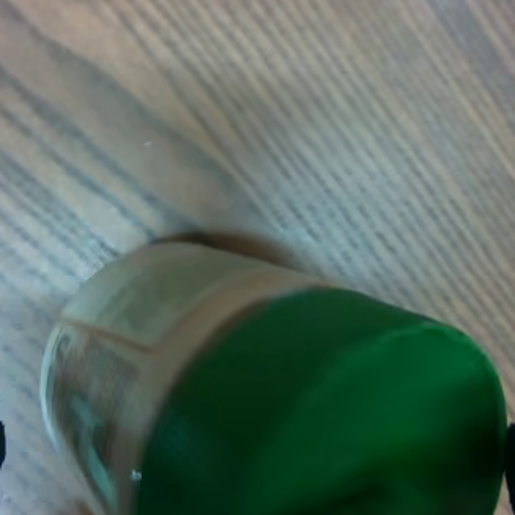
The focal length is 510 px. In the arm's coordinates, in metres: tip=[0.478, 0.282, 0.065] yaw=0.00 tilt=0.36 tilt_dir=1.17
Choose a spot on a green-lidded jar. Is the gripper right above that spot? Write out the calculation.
Green-lidded jar: pixel (273, 408)
Going straight down, the gripper lands at: (262, 442)
Gap right in the image ≈ -0.002 m
Gap up in the image ≈ 0.015 m
Image right, in the arm's axes = (cos(yaw), sin(yaw)) = (cos(0.00), sin(0.00)) = (1.000, 0.000)
Image up, in the arm's axes = (-sin(yaw), cos(yaw)) = (0.000, 1.000)
Move = gap right × image right + gap up × image up = -0.002 × (1.000, 0.000) + 0.015 × (0.000, 1.000) = (-0.002, 0.015) m
New position = tip + move = (0.478, 0.282) + (-0.002, 0.015) = (0.476, 0.297) m
Distance to move = √((-0.002)² + 0.015²) = 0.015 m
Lined up (within 0.02 m)? 0.015 < 0.02, so yes
